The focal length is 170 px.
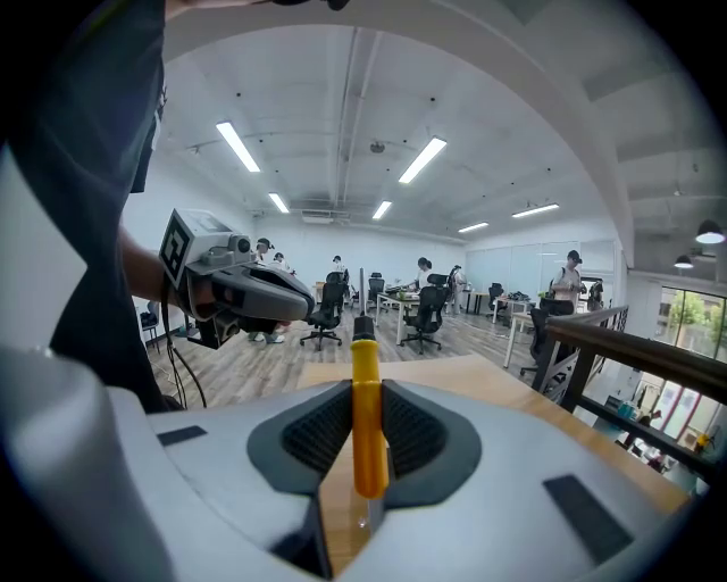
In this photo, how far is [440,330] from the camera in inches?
147.68

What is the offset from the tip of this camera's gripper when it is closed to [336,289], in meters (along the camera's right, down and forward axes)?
(-0.412, -0.141, 2.389)

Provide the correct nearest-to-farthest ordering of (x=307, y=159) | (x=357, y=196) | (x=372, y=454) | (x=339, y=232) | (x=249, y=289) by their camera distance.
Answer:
(x=372, y=454) < (x=249, y=289) < (x=307, y=159) < (x=357, y=196) < (x=339, y=232)

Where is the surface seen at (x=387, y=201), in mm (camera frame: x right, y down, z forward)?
(552, -2276, 3836)

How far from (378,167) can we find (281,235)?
389.5 centimetres

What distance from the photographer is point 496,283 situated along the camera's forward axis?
4608 millimetres

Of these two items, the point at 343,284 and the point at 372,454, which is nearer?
the point at 372,454

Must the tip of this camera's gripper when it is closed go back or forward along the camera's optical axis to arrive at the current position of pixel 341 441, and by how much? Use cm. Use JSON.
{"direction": "back", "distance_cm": 2.1}

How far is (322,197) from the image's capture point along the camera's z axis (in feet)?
15.569

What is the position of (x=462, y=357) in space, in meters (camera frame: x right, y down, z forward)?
(0.475, 0.303, 0.740)

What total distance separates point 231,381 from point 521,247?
22.892ft

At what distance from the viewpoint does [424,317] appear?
100.71 inches

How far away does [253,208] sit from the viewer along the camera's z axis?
14.737 feet

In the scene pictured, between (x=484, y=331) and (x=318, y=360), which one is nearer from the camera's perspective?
(x=318, y=360)

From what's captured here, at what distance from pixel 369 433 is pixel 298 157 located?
14.128 ft

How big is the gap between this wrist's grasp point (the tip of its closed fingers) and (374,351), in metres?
0.021

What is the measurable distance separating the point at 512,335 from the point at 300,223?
6431 mm

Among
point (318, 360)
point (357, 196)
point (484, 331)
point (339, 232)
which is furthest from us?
point (339, 232)

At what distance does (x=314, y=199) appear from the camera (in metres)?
4.848

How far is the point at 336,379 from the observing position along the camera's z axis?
561 millimetres

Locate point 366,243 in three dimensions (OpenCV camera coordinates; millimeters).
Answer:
(40, -1825, 5910)

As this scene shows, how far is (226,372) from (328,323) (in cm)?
149.4

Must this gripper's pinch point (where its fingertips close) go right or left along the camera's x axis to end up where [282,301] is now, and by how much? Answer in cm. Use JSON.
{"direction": "left", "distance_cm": 6.8}

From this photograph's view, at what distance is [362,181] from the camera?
4140 millimetres

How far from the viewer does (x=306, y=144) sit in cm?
253.0

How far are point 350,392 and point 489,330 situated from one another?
486.4 cm

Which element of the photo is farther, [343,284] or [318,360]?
[343,284]
